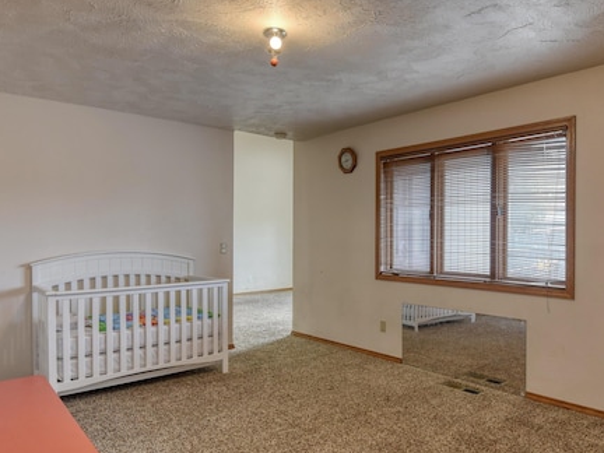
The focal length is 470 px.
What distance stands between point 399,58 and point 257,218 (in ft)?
21.8

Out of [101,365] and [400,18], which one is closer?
[400,18]

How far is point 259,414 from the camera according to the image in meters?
3.14

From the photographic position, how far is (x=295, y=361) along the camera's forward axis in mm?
4435

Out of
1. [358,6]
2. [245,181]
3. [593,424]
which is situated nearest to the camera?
[358,6]

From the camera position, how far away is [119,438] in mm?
2826

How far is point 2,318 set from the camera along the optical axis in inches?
153

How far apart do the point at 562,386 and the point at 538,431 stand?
588 millimetres

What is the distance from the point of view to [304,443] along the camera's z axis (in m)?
2.67

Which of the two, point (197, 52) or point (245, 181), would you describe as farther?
point (245, 181)

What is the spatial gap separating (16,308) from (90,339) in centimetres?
83

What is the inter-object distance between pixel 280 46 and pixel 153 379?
288 centimetres

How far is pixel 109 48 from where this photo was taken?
2.92 meters

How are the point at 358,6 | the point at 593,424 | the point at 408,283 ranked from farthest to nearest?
the point at 408,283 > the point at 593,424 > the point at 358,6

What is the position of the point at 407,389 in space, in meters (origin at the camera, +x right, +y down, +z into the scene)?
(0.83, 1.28, 3.58)

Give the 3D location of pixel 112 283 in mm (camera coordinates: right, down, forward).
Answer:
(-1720, 523, 4373)

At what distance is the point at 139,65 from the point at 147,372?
237 cm

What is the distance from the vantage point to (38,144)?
4097 millimetres

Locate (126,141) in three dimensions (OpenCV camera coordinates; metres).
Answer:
(-1.63, -0.79, 4.54)

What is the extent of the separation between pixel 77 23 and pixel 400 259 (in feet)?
10.3

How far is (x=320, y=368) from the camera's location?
4194mm

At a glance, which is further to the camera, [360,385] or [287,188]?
[287,188]

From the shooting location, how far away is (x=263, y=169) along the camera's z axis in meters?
9.45
